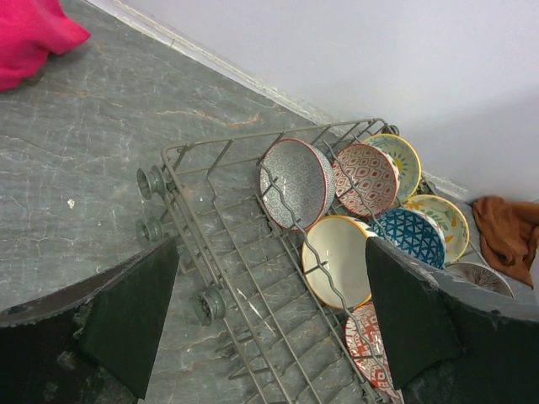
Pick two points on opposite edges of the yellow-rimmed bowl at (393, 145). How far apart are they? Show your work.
True size: about 10.7 cm
Opposite edges: (381, 134), (416, 189)
Size in pixels = sqrt((416 - 381)^2 + (189 - 134)^2) = 65 px
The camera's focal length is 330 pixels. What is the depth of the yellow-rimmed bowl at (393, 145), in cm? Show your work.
Depth = focal length * true size / size in pixels = 330 * 10.7 / 65 = 54.3 cm
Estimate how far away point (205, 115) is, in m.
0.50
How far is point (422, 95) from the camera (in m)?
0.60
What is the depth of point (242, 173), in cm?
48.0
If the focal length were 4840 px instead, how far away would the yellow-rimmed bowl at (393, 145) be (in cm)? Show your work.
Depth = focal length * true size / size in pixels = 4840 * 10.7 / 65 = 796.7 cm
